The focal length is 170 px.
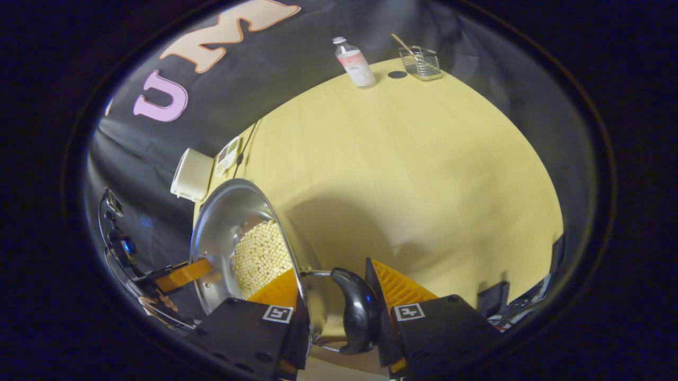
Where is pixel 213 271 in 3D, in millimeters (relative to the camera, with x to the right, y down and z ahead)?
(-236, 163, 220)

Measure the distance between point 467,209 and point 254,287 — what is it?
1.192 ft

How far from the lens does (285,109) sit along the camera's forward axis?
0.50m

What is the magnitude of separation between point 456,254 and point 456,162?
0.17 m

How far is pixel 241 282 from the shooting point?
0.23 metres

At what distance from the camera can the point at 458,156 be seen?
22.9 centimetres

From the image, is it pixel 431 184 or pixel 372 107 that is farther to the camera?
pixel 372 107

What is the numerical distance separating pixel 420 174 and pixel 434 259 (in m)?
0.15

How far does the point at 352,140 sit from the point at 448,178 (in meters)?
0.20

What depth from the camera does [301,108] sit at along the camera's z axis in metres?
0.46

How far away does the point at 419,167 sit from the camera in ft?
0.84

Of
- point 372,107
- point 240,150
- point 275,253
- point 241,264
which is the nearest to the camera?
point 275,253

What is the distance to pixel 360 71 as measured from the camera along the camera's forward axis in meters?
0.31

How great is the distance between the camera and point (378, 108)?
13.00 inches

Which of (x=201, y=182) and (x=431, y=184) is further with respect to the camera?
(x=201, y=182)

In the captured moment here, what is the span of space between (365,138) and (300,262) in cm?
28.8

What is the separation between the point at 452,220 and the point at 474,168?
0.11 m

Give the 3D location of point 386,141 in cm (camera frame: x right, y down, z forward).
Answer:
(8.8, -11.5, 29.7)

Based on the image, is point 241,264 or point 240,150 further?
point 240,150

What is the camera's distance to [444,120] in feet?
0.84

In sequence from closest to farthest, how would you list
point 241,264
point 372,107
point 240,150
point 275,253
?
point 275,253 → point 241,264 → point 372,107 → point 240,150

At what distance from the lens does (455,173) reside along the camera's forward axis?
0.23 m

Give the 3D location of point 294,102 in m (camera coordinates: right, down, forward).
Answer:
(-0.154, -0.361, 0.491)
